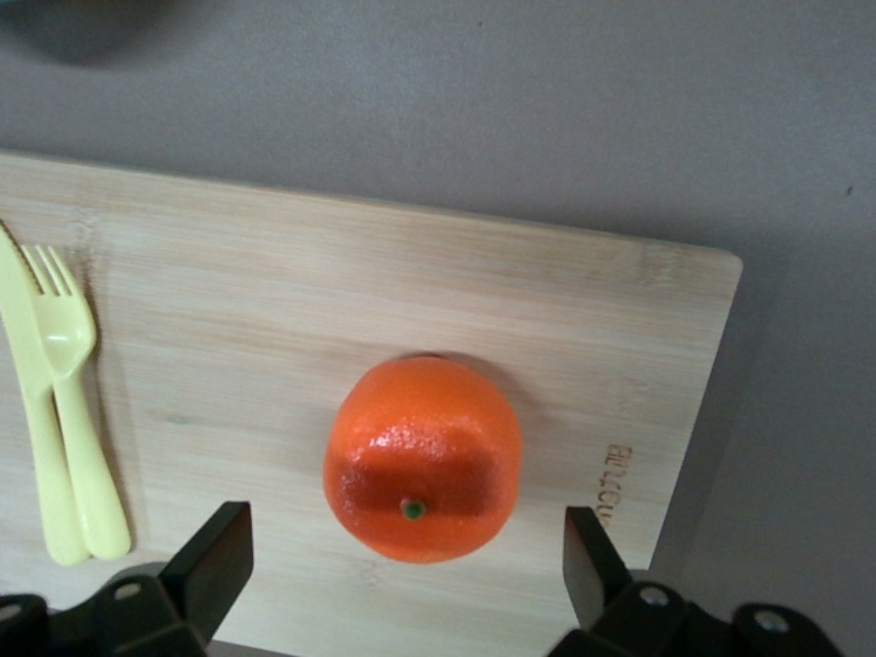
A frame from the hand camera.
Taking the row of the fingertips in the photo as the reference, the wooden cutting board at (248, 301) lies above it.
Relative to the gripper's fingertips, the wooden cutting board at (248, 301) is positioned 71 mm left, 71 mm up and 63 mm forward.
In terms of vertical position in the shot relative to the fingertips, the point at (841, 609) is further down.
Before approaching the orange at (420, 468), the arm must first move 3 mm right and 16 mm up.
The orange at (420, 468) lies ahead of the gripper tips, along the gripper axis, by 15 mm.
